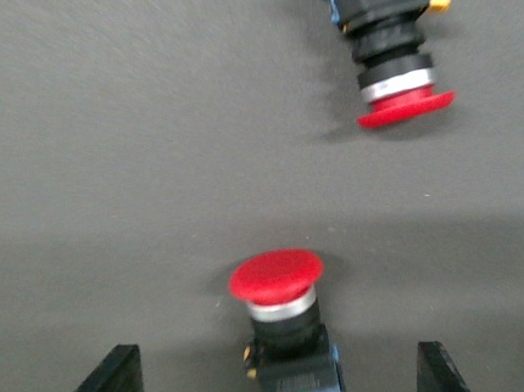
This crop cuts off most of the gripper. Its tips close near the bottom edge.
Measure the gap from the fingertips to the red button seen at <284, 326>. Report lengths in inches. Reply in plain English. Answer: It's 1.1 inches.
